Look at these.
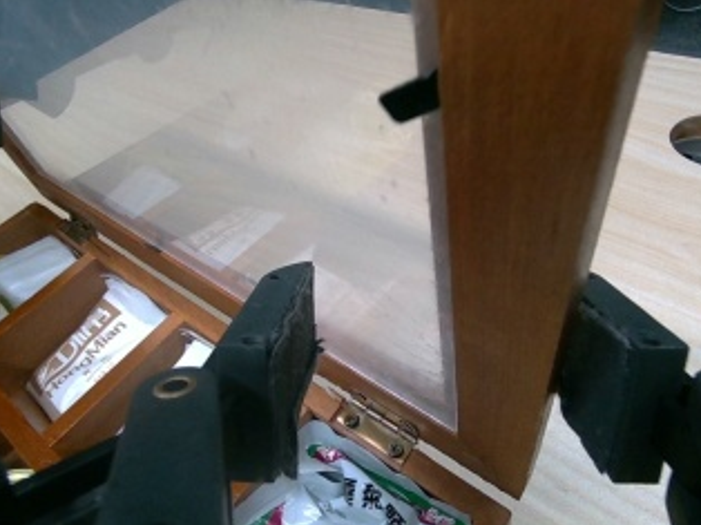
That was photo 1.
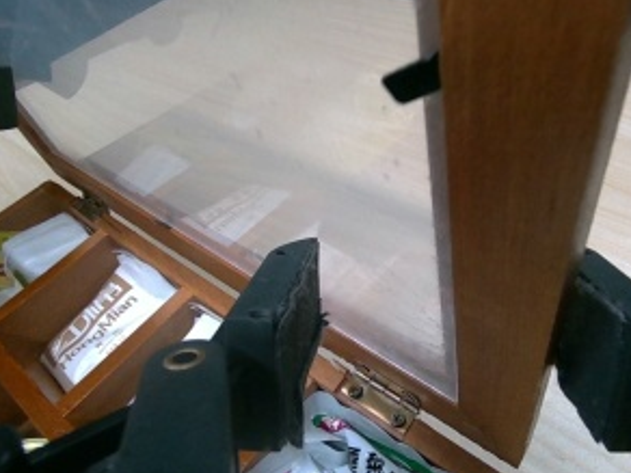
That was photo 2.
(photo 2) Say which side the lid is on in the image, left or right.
left

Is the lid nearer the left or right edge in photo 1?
left

